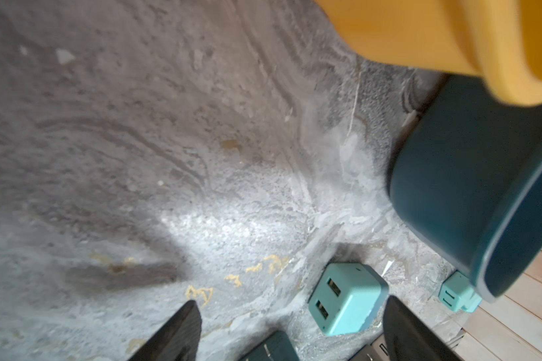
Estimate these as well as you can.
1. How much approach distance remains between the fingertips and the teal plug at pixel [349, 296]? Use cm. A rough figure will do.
3 centimeters.
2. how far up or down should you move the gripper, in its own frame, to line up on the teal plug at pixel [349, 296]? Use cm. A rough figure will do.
4 centimeters down.
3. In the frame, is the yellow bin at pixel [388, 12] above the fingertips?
Yes.
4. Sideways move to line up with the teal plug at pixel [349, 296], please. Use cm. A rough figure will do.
4 centimeters to the right.
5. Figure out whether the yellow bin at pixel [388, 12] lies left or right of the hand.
Right.
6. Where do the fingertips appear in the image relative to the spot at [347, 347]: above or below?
Above.
